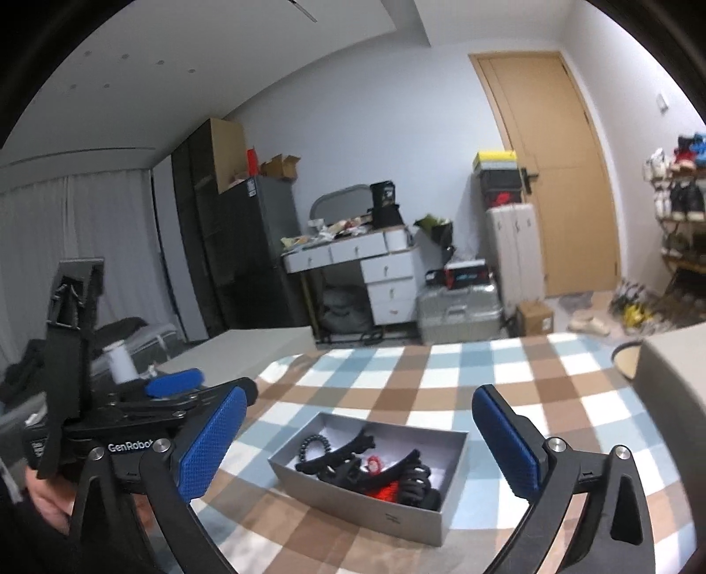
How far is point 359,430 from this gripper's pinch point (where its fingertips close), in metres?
0.19

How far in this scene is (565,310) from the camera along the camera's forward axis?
4.905ft

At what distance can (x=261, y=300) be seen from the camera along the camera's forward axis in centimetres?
218.7

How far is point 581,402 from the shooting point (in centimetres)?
26.1

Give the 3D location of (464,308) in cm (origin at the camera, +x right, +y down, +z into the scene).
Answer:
(55.8, 0.7, 139.5)

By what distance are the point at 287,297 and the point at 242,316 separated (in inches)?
24.32

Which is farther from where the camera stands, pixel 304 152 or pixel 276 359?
pixel 304 152

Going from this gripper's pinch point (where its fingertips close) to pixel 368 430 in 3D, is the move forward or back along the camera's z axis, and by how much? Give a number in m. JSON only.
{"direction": "forward", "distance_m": 0.152}

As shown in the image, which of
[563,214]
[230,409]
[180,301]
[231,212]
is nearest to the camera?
[230,409]

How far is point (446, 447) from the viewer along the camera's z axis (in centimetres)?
23.6

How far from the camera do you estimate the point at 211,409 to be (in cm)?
8.4

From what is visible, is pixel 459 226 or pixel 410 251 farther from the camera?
pixel 459 226

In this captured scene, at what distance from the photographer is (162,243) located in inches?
99.40

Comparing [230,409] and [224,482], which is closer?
[230,409]

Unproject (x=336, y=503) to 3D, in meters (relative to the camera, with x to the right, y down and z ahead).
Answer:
(-0.022, 0.178, 0.200)

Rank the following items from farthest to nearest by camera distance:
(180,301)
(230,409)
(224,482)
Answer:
(180,301), (224,482), (230,409)

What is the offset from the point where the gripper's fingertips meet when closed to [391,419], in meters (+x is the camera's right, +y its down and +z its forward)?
(0.043, 0.125, 0.238)

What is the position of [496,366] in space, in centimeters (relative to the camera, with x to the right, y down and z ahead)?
(23.6, 10.4, 42.5)

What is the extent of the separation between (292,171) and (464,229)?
1.58m

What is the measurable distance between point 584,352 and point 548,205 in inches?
72.13

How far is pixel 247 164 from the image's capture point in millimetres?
2318

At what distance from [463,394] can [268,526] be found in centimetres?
32.3

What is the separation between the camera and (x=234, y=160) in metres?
2.19

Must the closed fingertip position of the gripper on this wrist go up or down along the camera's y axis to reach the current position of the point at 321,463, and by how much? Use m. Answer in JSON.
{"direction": "down", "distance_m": 0.122}

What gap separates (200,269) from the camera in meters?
2.46

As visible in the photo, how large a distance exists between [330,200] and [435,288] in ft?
4.00

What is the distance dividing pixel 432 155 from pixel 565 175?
42.89 inches
